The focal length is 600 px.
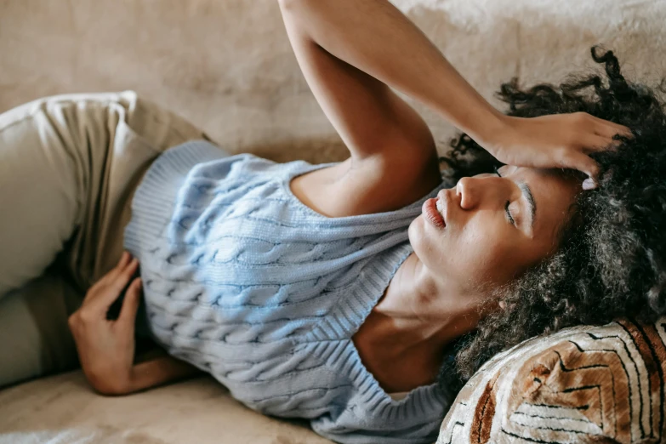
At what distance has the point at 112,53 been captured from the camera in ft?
4.83

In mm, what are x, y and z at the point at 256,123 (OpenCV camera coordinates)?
(-185, -237, 1438)

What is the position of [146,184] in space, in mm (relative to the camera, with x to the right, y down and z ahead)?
(-397, -81, 1271)

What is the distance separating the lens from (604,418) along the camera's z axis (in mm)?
639

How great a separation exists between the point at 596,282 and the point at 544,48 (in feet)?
1.81

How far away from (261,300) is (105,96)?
0.63m

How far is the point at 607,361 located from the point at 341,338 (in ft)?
1.67

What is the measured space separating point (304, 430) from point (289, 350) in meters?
0.18

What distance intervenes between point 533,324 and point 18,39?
1371mm

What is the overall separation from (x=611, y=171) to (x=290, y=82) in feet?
2.58

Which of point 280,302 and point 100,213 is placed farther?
point 100,213

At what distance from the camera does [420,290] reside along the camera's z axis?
3.29 ft

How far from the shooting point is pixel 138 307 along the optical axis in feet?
4.13

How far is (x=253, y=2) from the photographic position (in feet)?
4.53

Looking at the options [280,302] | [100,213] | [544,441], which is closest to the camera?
[544,441]

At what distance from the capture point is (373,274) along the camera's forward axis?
1087mm

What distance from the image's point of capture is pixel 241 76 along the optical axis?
1.42m

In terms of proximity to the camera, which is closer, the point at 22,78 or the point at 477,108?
the point at 477,108

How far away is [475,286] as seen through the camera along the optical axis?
0.92 m

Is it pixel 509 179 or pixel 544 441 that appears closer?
pixel 544 441

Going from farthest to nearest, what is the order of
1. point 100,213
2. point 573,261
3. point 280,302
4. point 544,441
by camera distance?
point 100,213 > point 280,302 > point 573,261 > point 544,441

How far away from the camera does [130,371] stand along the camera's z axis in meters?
1.20

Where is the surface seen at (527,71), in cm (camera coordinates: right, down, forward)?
(39, -30, 119)
